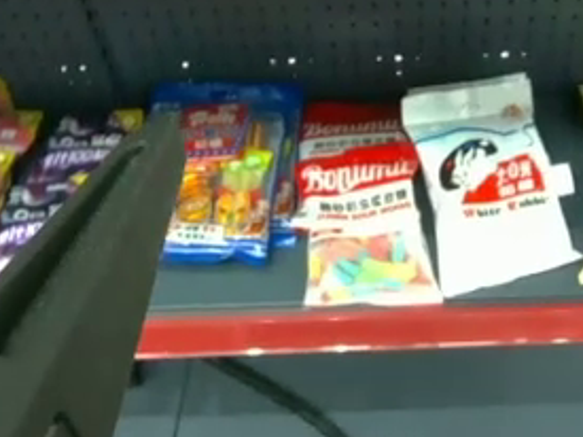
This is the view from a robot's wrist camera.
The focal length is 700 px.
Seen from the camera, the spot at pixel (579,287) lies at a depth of 0.614 metres.
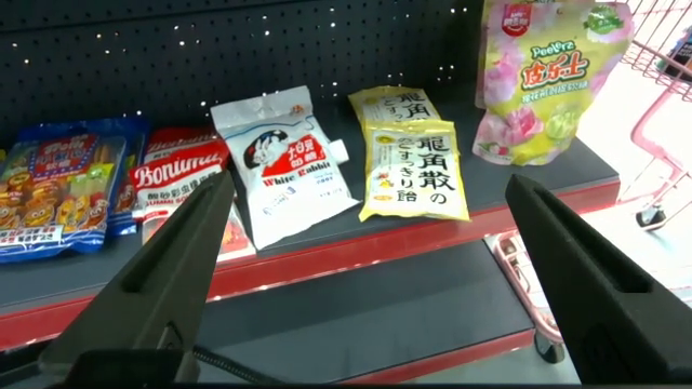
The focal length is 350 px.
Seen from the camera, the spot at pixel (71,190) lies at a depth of 0.432 metres.
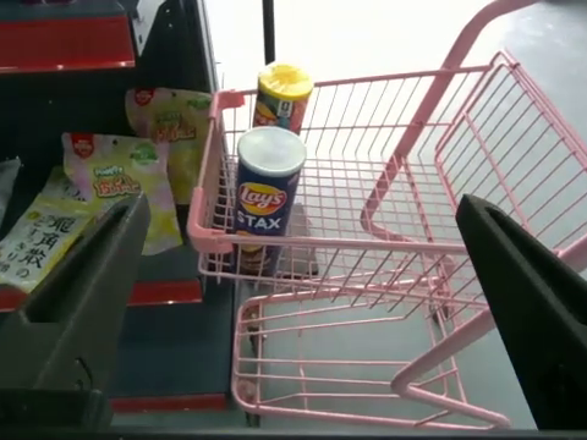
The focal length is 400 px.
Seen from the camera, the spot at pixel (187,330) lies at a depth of 0.994 metres.
